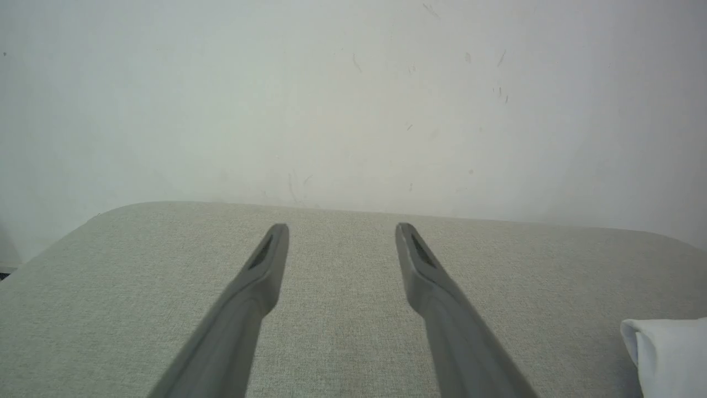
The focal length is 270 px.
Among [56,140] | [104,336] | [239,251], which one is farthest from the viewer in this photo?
[56,140]

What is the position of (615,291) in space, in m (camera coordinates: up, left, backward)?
(-0.117, -0.312, -0.307)

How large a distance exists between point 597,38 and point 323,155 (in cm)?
57.1

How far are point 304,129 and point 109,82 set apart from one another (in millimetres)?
377

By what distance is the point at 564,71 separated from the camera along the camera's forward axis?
1.671ft

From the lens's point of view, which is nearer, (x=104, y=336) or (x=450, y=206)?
(x=104, y=336)

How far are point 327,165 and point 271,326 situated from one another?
39.2 centimetres

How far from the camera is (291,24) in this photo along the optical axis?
465 mm

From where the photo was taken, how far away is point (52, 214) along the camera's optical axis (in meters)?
0.62

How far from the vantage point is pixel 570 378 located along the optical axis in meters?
0.21

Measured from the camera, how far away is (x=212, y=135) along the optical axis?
546 millimetres

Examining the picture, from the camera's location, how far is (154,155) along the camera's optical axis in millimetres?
561

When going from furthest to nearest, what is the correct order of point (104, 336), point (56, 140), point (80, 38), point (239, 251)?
1. point (56, 140)
2. point (80, 38)
3. point (239, 251)
4. point (104, 336)

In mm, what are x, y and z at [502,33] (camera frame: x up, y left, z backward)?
(287, -272, -479)

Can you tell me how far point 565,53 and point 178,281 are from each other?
0.72 meters

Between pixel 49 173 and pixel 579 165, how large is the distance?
1.19 metres

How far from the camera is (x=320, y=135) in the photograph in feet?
1.81

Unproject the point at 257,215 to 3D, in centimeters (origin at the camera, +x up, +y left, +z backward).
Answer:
(-3.6, 14.5, -41.7)

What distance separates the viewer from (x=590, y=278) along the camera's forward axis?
0.33m

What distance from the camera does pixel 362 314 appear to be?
9.74 inches

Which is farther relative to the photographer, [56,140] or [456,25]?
[56,140]

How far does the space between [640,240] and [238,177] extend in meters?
0.78
